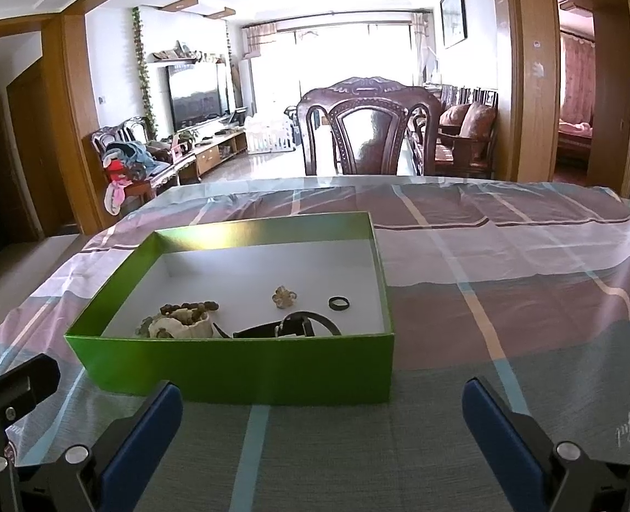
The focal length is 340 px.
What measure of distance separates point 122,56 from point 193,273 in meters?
3.849

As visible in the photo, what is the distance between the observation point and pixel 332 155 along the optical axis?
1071 mm

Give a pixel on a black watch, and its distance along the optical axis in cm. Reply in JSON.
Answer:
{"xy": [288, 327], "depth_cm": 28.8}

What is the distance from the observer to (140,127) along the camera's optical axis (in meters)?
3.275

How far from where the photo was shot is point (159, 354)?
0.740 feet

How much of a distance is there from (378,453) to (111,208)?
330.5cm

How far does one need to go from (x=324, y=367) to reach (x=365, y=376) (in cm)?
3.0

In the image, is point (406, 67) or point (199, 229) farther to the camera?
point (406, 67)

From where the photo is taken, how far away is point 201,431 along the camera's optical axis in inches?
9.04

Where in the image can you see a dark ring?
(339, 303)

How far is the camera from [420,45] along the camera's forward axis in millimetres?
4770

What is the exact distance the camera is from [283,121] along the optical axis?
477.4 centimetres

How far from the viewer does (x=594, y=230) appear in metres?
0.460

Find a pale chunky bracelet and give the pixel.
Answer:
(184,327)

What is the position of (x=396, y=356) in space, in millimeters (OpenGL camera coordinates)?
(72, -88, -283)

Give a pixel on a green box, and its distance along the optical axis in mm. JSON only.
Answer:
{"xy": [242, 363], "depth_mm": 223}

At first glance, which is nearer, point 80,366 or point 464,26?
point 80,366

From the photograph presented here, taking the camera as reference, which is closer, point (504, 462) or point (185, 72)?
point (504, 462)

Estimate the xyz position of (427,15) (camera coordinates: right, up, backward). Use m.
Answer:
(1.860, 4.176, -4.484)

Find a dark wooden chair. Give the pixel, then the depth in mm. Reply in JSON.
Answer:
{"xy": [368, 127], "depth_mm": 1000}

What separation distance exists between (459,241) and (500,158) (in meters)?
2.169

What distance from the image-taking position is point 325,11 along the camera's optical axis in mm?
4797
